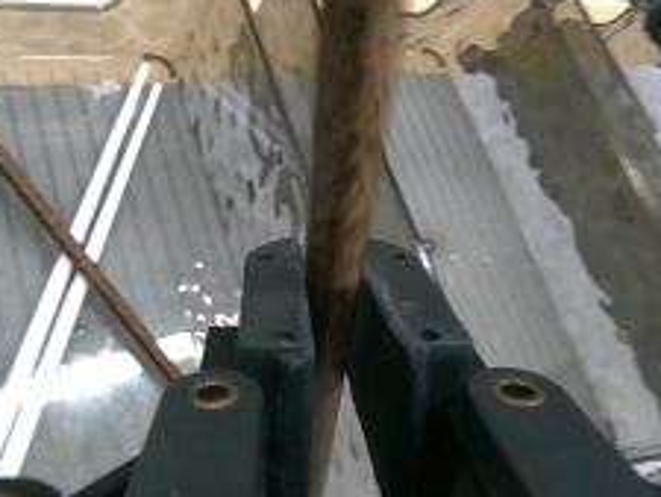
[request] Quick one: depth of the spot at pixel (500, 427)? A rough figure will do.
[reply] It's about 7 centimeters away.
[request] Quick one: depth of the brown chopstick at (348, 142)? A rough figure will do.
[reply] It's about 8 centimeters away.
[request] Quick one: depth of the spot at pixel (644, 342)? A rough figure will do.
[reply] It's about 33 centimeters away.
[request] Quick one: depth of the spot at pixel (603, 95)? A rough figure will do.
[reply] It's about 37 centimeters away.
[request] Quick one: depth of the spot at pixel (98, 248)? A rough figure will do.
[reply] It's about 25 centimeters away.
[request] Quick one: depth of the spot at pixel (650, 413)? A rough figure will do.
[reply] It's about 33 centimeters away.
